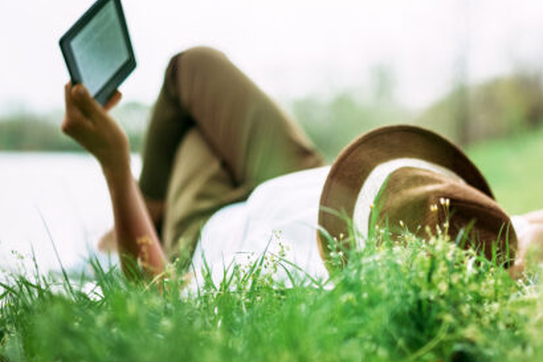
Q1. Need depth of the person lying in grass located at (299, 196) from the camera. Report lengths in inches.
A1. 49.0

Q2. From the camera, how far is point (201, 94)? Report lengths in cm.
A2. 151.5

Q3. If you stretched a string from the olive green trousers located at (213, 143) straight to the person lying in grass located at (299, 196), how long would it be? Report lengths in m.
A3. 0.362

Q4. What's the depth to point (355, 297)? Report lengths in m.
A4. 0.713

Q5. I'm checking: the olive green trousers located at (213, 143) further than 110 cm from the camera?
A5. yes

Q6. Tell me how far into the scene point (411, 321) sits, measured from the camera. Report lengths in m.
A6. 0.706

